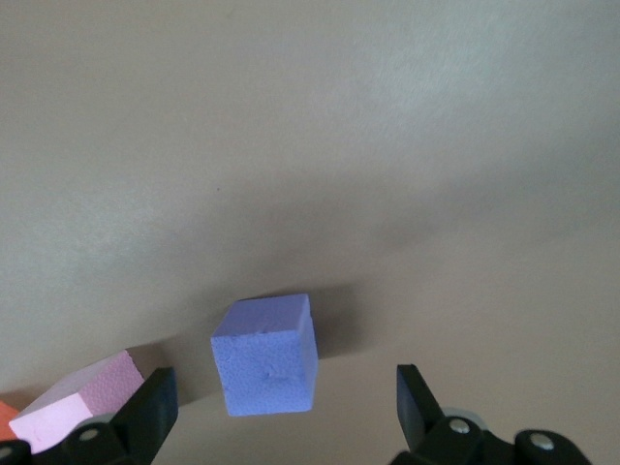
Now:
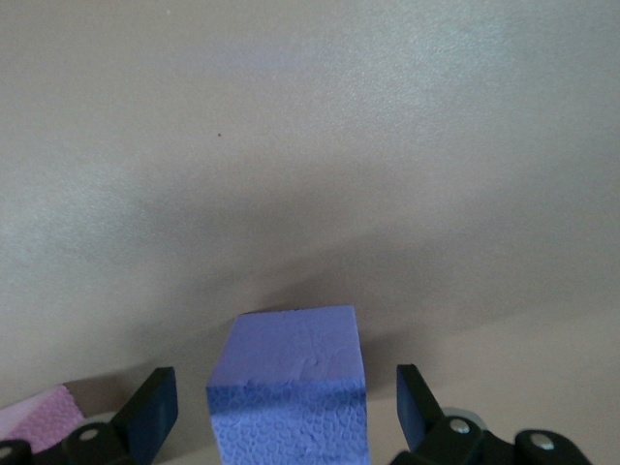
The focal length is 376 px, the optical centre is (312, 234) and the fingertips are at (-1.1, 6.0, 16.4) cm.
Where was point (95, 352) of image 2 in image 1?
[145, 328]
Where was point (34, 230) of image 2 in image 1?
[107, 250]
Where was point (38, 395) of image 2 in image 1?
[109, 357]
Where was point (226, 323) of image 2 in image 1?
[227, 306]
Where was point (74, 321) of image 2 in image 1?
[132, 307]
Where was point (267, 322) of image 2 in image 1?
[253, 304]
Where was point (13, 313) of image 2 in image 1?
[94, 303]
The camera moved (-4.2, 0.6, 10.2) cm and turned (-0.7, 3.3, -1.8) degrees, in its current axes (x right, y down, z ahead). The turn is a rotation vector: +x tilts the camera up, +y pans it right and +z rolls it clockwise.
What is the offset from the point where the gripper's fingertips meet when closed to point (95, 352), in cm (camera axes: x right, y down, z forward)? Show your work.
In image 1: (145, 328)
Lens distortion: small
Without the rotation = (145, 328) rotated by (0.7, -3.3, 1.8) degrees = (116, 320)
Shift in y = 320 - 352 = -32 px
Pixels from centre = 320 - 234 = 86 px
Depth = (focal length * move down - pixels from centre * move ahead) / shift = (376 * 0.6 - 86 * 10.2) / (-32) = (225.6 - 877.2) / (-32) = -651.6 / (-32) = 20.4 cm
Right of the camera ~ -12.0 cm
Down from the camera ~ 6.5 cm
From the fingertips = (right, down, depth) - fingertips = (-12.0, 6.5, 20.4) - (-1.1, 6.0, 16.4) = (-10.9, 0.5, 4.0) cm
Between the fingers? no
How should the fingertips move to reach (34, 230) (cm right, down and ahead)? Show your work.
In image 1: (107, 250)
Lens distortion: small
Without the rotation = (107, 250) rotated by (0.7, -3.3, 1.8) degrees = (78, 239)
Shift in x = 78 - 34 = 44 px
Pixels from centre = 78 - 312 = -234 px
Depth = (focal length * move right - pixels from centre * move ahead) / shift = (376 * (-4.2) - (-234) * 10.2) / 44 = (-1579.2 - (-2386.8)) / 44 = 807.6 / 44 = 18.4 cm
Right of the camera ~ -13.8 cm
Down from the camera ~ -0.2 cm
From the fingertips = (right, down, depth) - fingertips = (-13.8, -0.2, 18.4) - (-1.1, 6.0, 16.4) = (-12.7, -6.2, 2.0) cm
Between the fingers? no
